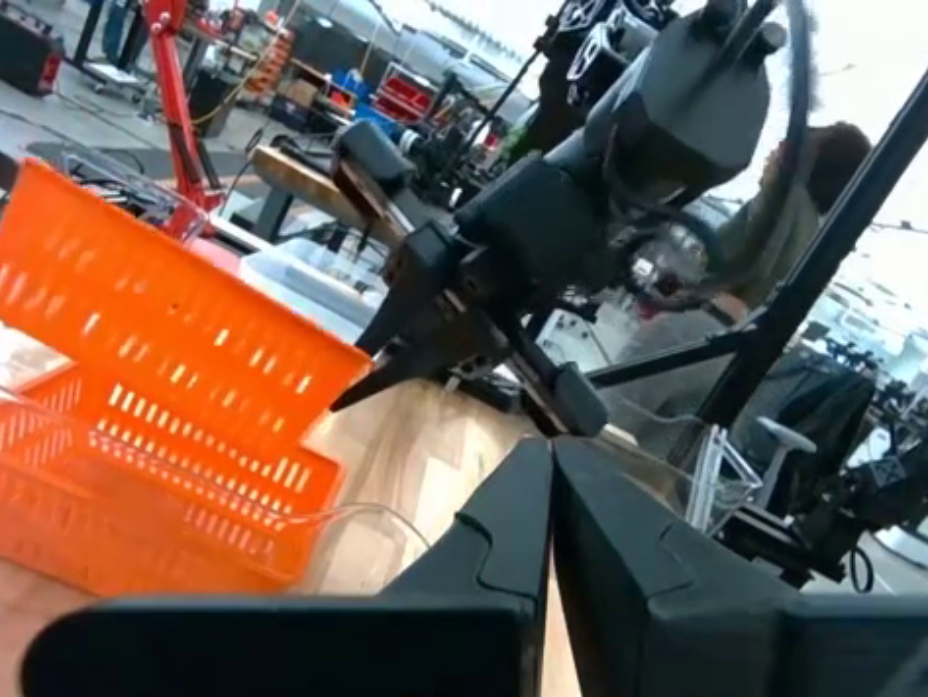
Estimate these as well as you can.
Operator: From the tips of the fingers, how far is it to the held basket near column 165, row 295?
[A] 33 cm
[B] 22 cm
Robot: B
